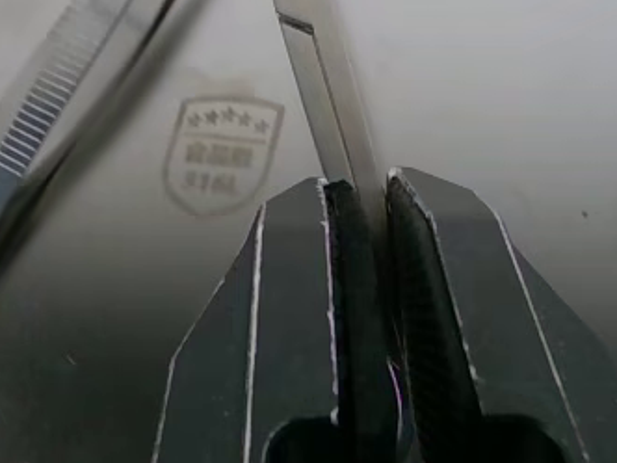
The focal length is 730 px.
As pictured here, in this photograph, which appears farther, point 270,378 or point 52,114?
point 52,114

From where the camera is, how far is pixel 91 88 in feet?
0.401

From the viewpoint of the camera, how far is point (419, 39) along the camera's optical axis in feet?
0.380

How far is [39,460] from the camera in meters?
0.099

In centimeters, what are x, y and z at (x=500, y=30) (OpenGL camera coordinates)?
(3.1, 3.2, -11.4)

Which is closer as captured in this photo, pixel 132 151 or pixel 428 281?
pixel 428 281

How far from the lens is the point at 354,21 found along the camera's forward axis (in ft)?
0.388

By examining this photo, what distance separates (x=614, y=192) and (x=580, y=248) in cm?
1.0

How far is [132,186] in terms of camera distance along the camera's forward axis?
0.115 m

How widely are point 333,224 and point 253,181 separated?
32 millimetres

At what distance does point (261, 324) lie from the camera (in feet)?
0.221

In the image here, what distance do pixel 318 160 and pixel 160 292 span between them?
3.0 centimetres

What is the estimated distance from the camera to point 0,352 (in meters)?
0.105

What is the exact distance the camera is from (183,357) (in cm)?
6.6

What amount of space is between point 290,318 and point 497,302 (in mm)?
19

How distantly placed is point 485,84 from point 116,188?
0.199 feet

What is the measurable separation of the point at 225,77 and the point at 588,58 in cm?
5.8

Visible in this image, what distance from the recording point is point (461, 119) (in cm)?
11.2

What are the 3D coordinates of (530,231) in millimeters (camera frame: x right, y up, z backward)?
(32, 0, -106)

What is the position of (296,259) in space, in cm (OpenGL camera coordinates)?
(-0.1, -0.3, -7.4)
